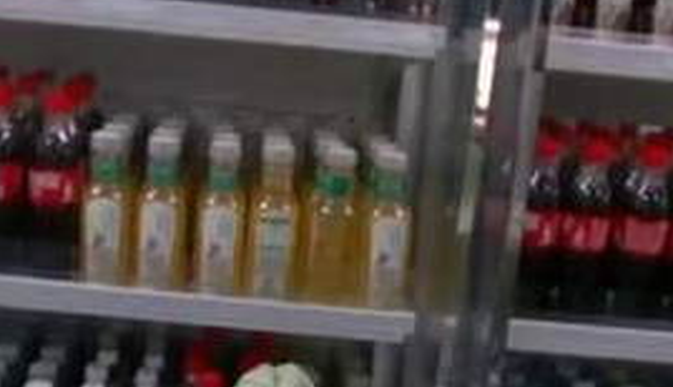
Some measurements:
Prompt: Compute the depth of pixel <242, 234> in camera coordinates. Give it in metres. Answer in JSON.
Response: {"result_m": 1.061}

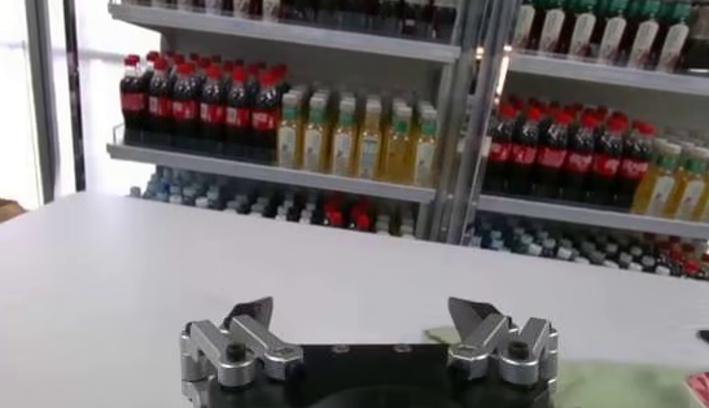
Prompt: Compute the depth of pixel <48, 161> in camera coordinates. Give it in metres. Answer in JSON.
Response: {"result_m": 1.837}

